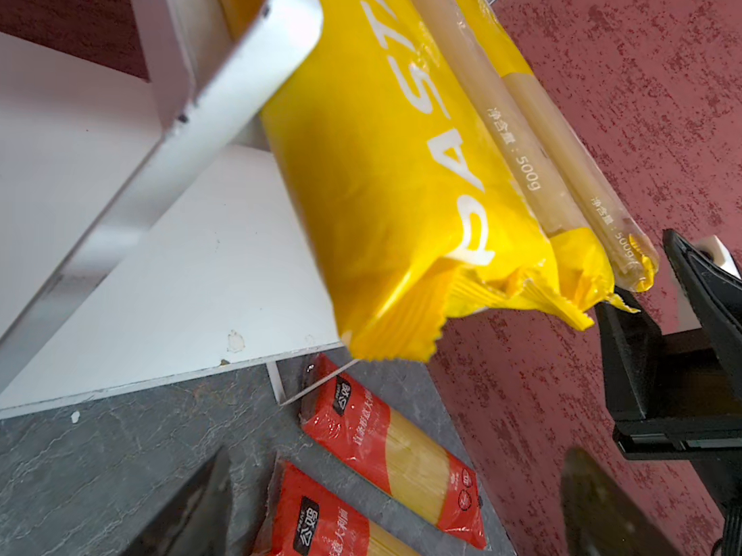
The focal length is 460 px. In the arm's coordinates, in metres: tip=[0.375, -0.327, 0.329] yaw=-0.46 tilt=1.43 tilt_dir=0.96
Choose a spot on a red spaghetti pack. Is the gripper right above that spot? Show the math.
Red spaghetti pack: at (354, 425)
Going straight down, the gripper lands: below the image
Offset right in the image ≈ 0.234 m
Offset up in the image ≈ 0.211 m
Image right, in the arm's axes = (cos(yaw), sin(yaw)) = (cos(-0.46), sin(-0.46)) = (0.896, -0.444)
Image up, in the arm's axes = (-sin(yaw), cos(yaw)) = (0.444, 0.896)
Move = offset right × image right + offset up × image up = 0.234 × (0.896, -0.444) + 0.211 × (0.444, 0.896) = (0.303, 0.085) m
Goal = tip + move = (0.375, -0.327) + (0.303, 0.085) = (0.678, -0.242) m
Distance to move = √(0.303² + 0.085²) = 0.315 m
Lined up (within 0.02 m)? 0.315 ≥ 0.02, so no
